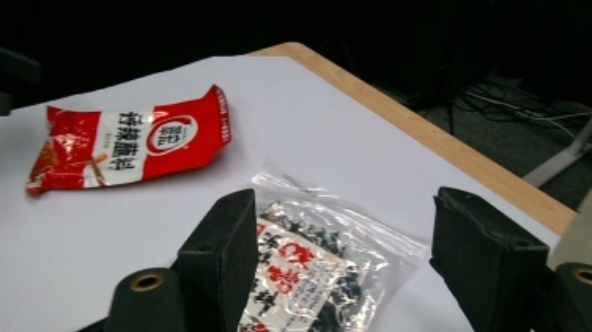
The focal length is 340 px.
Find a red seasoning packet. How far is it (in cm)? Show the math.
Location: (107, 148)
Endpoints: (41, 150), (228, 127)
Span in the image = √((228 - 41)² + (150 - 127)²) = 188 px
Physical span ≈ 20.1 cm
Depth = focal length × physical span / span in the image = 340 × 20.1 / 188 = 36.4 cm
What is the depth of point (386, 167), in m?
0.414
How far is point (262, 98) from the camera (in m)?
0.504
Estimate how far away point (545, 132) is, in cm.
167.5
